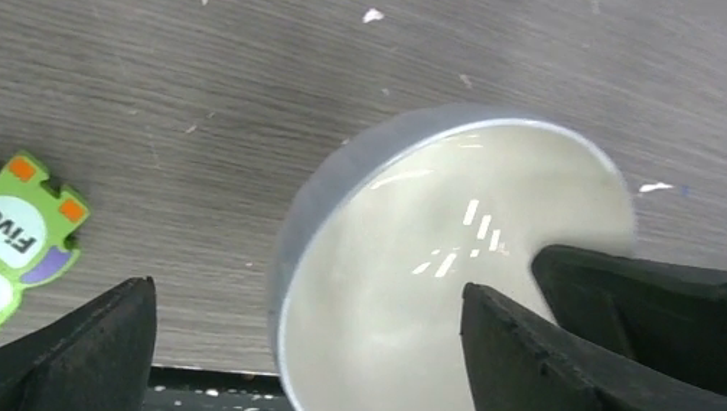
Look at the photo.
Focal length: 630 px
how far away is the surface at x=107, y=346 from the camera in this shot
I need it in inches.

~4 in.

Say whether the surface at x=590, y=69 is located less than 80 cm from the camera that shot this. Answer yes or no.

Yes.

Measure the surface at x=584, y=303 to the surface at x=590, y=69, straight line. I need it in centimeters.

~21 cm.

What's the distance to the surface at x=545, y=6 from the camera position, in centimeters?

~36 cm.

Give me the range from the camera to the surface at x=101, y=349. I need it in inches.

~4 in.

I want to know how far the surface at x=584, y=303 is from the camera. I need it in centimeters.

~21 cm.

